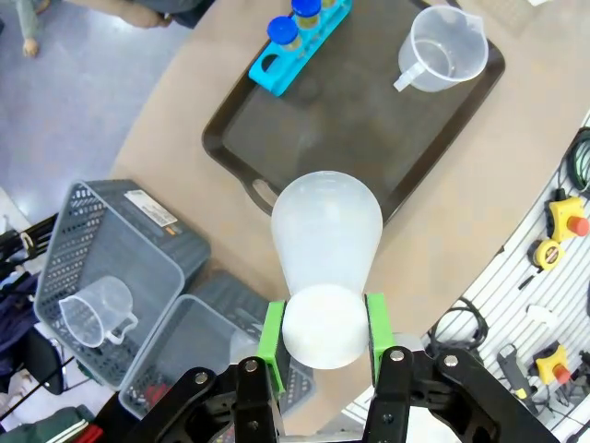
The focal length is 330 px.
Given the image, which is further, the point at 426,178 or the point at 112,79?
the point at 112,79

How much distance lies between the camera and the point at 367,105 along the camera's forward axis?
44.5cm

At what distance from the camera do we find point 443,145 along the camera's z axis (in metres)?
0.422

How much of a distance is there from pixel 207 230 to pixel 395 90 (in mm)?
355

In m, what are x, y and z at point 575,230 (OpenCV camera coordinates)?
(0.534, 0.007, 0.483)

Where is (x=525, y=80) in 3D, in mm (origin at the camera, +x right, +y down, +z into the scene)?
(357, -228, 403)

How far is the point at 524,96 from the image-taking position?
410mm

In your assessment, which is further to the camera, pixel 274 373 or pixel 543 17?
pixel 543 17

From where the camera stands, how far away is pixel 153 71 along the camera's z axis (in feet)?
4.446

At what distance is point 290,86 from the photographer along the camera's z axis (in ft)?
1.479

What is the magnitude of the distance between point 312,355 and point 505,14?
56.5 centimetres

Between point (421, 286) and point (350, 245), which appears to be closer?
point (350, 245)

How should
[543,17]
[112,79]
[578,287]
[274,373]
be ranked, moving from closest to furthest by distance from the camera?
1. [274,373]
2. [543,17]
3. [578,287]
4. [112,79]

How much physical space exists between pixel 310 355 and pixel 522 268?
2.218ft

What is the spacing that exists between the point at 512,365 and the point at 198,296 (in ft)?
2.252

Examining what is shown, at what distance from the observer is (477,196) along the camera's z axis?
458 mm

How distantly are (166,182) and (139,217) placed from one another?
0.099 m

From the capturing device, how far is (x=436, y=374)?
0.093 meters

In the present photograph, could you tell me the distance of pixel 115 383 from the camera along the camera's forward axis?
48.8 cm

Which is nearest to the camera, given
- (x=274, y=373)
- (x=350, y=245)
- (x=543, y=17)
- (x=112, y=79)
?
(x=274, y=373)

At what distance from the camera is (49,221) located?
126.0 cm

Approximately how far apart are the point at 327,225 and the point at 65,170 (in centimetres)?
189.5

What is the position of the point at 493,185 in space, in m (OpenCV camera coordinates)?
(0.301, -0.062, 0.451)
